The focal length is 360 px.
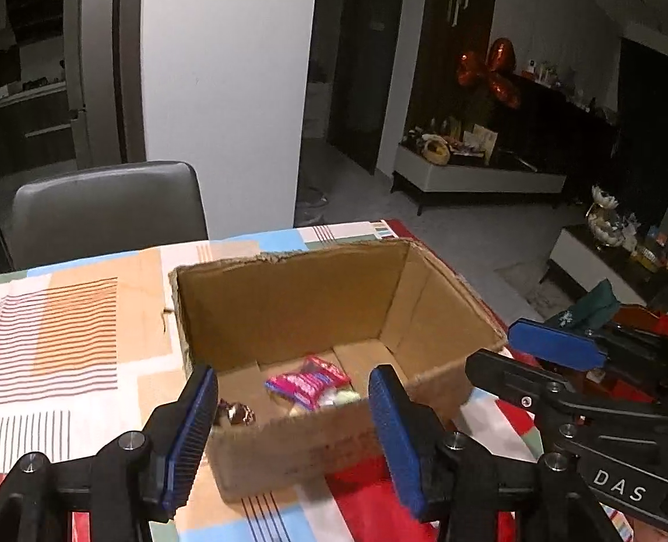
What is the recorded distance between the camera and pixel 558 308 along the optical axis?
5.970 feet

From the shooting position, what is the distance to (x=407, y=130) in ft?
7.893

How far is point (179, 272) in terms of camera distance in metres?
0.259

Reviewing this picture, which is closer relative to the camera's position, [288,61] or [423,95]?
[288,61]

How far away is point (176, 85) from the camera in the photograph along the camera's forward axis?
99.6 centimetres

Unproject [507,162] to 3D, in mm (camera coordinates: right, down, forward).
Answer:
(1447, -889, 2624)

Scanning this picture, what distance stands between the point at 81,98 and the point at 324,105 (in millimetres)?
2581

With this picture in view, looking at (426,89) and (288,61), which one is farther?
(426,89)

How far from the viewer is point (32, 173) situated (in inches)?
86.32

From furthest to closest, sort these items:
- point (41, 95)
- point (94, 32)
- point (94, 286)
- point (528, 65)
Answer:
1. point (528, 65)
2. point (41, 95)
3. point (94, 32)
4. point (94, 286)

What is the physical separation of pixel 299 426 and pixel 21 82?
145.88 inches

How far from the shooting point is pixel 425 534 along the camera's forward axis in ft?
0.830

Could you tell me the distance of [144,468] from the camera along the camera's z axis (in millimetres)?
65

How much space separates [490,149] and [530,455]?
252.5 cm

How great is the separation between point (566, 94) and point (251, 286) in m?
3.766

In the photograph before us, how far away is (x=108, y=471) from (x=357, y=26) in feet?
11.081

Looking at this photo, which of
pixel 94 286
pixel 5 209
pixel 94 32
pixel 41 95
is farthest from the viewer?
pixel 41 95

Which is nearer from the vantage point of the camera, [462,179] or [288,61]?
[288,61]

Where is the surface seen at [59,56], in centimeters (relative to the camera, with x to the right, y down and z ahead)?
(-237.0, -199.2, 206.6)

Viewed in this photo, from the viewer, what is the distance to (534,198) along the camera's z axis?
312.1cm

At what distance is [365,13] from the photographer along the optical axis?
8.097ft

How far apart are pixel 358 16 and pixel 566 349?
3298 millimetres

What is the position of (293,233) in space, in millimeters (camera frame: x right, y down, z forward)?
(-69, -65, 613)
